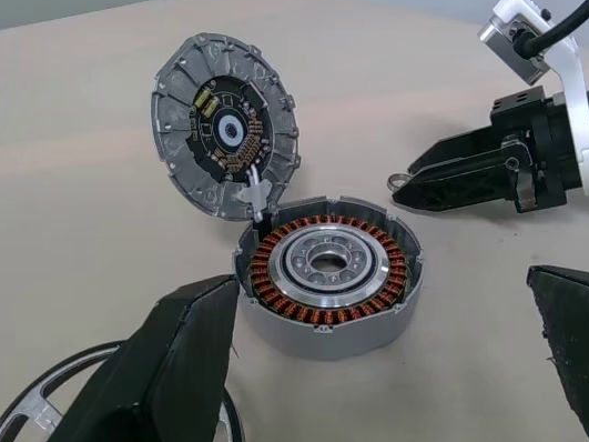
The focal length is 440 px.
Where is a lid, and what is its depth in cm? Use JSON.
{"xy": [225, 131], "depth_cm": 21.3}
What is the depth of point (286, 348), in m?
0.19
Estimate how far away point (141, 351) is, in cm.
6.7
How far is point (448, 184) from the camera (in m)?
0.26
